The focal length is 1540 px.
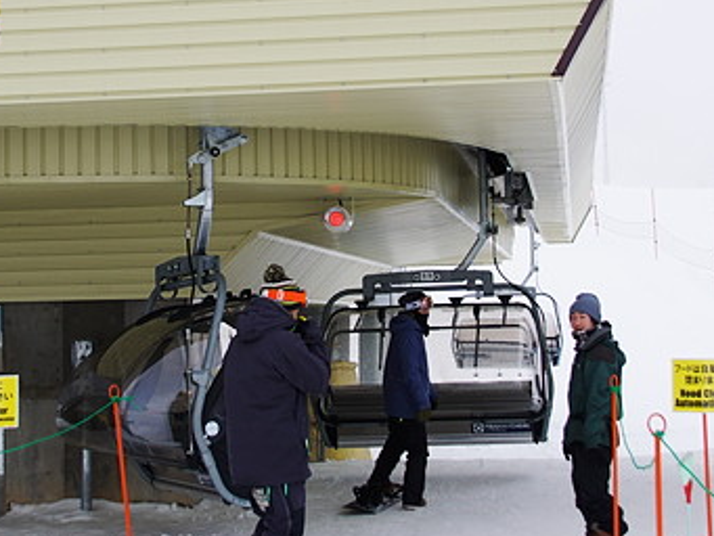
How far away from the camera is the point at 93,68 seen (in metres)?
10.3

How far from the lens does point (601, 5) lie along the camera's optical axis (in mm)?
10100

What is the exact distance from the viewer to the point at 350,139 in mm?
12836

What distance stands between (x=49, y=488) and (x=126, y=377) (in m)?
3.92

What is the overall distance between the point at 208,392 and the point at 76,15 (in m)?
2.69

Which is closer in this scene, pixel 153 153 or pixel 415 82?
pixel 415 82

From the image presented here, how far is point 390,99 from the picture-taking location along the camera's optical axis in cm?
1063

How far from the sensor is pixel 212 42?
1027cm

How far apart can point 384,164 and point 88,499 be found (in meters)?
4.29

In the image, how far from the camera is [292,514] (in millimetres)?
8149

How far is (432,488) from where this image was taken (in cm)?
1568

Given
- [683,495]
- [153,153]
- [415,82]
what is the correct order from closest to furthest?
[415,82] < [153,153] < [683,495]

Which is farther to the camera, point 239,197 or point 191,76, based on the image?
point 239,197

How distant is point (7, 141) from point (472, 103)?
3600 millimetres

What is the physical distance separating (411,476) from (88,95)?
5283 millimetres

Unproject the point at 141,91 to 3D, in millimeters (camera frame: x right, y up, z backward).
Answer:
(-1446, 1185, -10257)

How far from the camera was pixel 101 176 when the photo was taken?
11.9 meters

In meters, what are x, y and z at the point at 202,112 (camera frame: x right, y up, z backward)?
(-1.10, 1.11, -10.88)

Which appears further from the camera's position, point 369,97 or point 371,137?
point 371,137

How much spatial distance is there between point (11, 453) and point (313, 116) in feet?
17.5

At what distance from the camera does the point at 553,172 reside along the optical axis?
51.9 ft

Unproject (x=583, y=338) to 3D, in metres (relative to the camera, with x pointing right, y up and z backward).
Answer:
(1.51, -0.47, -10.40)

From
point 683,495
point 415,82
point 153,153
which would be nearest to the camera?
point 415,82
